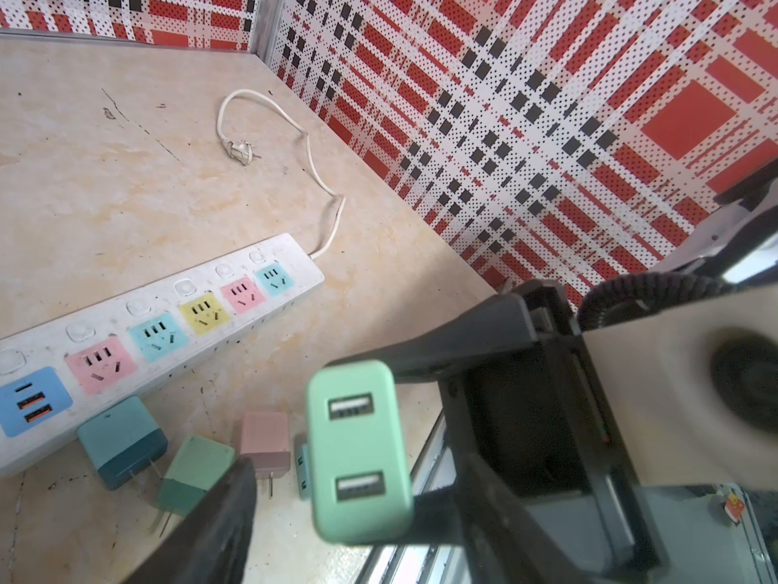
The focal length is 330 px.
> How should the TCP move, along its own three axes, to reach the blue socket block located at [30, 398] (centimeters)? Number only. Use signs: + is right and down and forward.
[-21.6, 7.2, 10.2]
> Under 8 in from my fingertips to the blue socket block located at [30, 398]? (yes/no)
No
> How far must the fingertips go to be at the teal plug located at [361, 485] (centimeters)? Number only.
0.8
